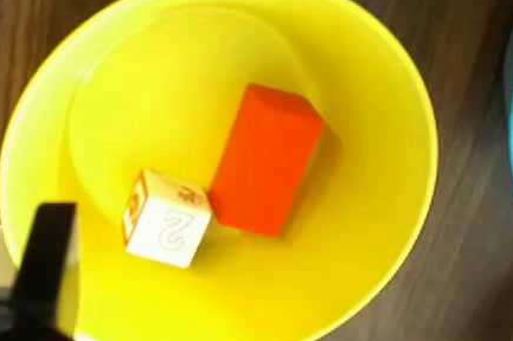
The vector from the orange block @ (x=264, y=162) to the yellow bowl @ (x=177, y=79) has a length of 5 cm.
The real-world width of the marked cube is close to 4 cm.
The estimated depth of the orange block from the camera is 38 cm.
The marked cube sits 38 cm from the camera.
